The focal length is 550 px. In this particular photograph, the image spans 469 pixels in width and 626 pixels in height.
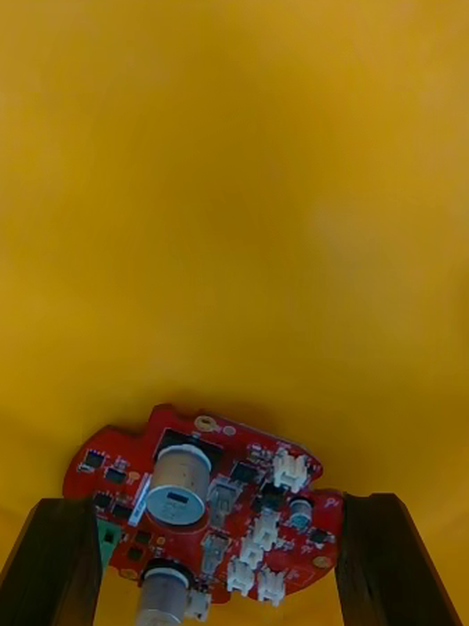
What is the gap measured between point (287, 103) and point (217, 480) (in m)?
0.111

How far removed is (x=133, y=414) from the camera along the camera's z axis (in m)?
0.163

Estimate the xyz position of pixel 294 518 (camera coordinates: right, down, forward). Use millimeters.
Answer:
(18, 61, 171)

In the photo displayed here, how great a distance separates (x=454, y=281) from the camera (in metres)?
0.138

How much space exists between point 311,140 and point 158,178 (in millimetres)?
34

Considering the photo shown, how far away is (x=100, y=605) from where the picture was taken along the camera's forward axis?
0.200 meters

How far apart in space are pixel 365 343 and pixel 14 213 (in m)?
0.095

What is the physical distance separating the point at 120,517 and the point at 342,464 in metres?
0.074

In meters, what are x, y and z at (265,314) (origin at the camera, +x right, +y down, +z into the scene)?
(0.008, 0.000, 0.142)

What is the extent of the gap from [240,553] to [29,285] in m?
0.107

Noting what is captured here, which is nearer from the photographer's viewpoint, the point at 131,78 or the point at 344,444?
the point at 131,78

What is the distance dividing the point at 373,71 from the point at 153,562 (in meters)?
0.170

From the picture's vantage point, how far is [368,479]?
187 millimetres

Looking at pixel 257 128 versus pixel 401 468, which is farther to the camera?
pixel 401 468

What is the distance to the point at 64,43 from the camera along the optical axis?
0.099m

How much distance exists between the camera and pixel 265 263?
0.132 metres

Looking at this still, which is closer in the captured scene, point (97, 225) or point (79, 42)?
point (79, 42)

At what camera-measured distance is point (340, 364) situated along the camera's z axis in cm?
15.4

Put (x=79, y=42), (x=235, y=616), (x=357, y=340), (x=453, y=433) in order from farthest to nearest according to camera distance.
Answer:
(x=235, y=616), (x=453, y=433), (x=357, y=340), (x=79, y=42)

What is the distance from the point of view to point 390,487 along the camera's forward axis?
191mm

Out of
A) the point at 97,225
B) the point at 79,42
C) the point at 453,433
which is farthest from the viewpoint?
the point at 453,433

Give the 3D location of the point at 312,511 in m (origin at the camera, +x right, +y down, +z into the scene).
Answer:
(0.024, 0.059, 0.172)

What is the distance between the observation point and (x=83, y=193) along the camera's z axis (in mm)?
119
